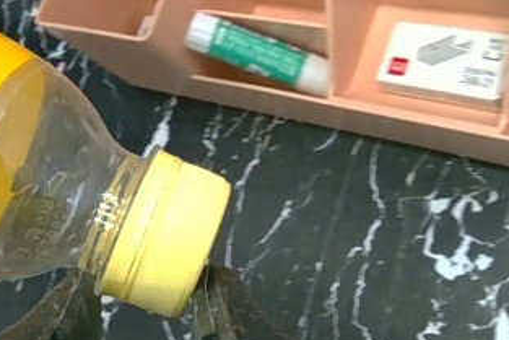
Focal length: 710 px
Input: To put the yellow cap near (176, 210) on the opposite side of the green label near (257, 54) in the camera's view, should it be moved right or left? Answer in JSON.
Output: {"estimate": "right"}
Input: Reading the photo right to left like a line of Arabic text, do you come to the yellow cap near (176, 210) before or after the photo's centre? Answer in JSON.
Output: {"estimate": "after"}
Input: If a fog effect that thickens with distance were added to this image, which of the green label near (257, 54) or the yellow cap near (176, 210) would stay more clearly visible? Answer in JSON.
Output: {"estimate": "the yellow cap"}
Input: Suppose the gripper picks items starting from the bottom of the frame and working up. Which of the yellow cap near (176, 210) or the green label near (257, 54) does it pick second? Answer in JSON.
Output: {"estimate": "the green label"}
